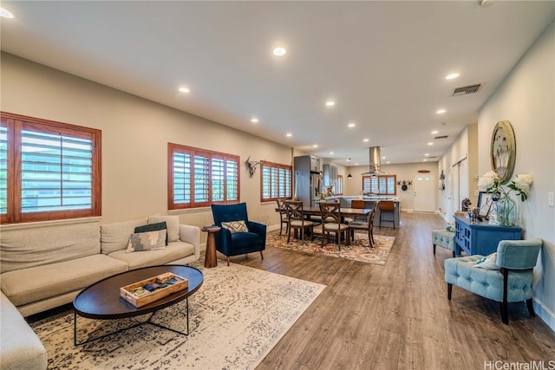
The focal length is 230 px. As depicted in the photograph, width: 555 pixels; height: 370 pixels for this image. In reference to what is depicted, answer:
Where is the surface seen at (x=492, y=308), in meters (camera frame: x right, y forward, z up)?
(2.39, 2.54, -1.37)

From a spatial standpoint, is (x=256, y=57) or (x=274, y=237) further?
(x=274, y=237)

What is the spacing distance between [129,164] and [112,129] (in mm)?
575

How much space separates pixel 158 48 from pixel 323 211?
13.2 feet

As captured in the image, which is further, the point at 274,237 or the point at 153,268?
the point at 274,237

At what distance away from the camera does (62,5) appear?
1920 millimetres

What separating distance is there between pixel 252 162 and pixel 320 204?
2.43 m

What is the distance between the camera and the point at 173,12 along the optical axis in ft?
6.52

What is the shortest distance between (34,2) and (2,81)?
1.39 meters

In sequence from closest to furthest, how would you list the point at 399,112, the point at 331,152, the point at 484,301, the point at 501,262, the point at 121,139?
the point at 501,262
the point at 484,301
the point at 121,139
the point at 399,112
the point at 331,152

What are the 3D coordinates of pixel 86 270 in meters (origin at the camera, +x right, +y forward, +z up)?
(-2.12, 2.53, -0.95)

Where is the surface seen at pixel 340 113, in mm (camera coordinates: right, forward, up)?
(1292, 4684, 1479)

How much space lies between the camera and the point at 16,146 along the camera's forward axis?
2670 mm

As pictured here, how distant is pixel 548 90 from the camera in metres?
2.21

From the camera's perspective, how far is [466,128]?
217 inches

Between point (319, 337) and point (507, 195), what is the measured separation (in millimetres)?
3070

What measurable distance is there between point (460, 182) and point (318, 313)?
21.0 ft

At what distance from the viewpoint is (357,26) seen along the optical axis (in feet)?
7.06

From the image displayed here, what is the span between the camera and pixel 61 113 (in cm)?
303

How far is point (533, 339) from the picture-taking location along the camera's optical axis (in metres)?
2.02

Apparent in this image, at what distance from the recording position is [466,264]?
8.31 feet

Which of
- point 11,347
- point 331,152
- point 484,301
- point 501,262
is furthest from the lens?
point 331,152

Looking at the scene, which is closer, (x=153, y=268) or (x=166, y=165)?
(x=153, y=268)
